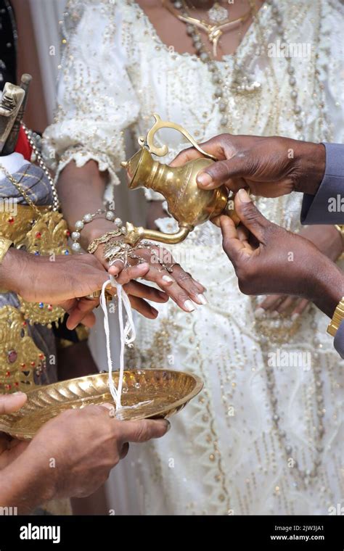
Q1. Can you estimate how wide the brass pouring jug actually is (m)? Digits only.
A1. 0.13

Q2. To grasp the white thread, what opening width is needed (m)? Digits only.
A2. 0.04

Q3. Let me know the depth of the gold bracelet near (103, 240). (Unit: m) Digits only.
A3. 1.51

